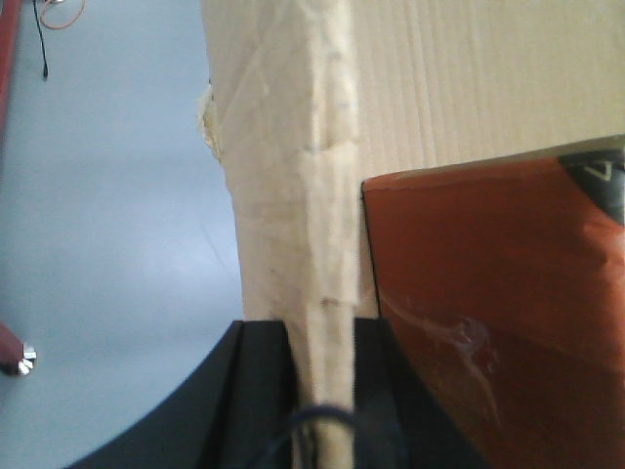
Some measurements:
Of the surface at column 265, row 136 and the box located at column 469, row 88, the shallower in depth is the surface at column 265, row 136.
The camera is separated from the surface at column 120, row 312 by 117.1 cm.
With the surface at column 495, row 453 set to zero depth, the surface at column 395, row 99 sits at 9.6 cm.
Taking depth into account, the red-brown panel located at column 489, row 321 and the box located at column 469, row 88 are 16.5 cm apart.
